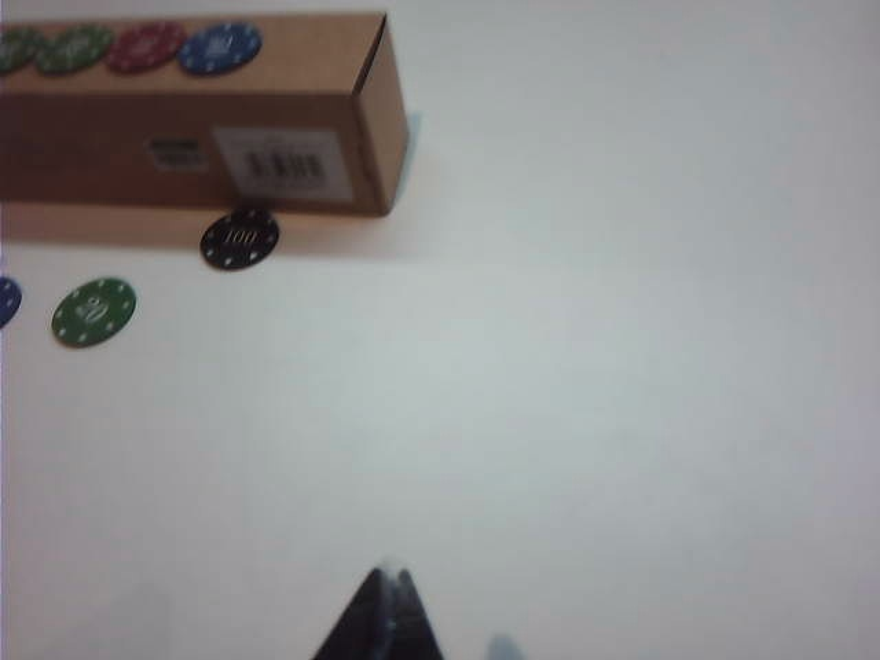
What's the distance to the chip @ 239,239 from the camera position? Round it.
12 inches

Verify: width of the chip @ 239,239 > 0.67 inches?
yes

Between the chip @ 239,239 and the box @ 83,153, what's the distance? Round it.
3 inches

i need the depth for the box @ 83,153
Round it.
12 inches

